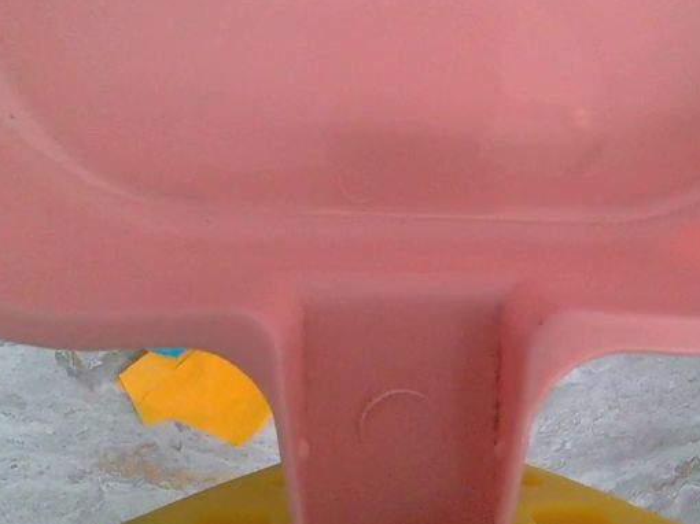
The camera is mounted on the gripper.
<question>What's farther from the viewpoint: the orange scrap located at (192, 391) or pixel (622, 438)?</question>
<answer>Pixel (622, 438).</answer>
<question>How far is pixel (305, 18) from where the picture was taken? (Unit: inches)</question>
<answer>Approx. 3 inches.</answer>
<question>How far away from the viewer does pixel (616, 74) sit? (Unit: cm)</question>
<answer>Approx. 7 centimetres.</answer>
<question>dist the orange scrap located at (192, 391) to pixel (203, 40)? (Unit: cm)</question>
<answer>Approx. 24 centimetres.</answer>
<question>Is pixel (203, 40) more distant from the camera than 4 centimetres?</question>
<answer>Yep.</answer>
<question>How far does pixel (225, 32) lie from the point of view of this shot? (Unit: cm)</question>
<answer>Approx. 8 centimetres.</answer>
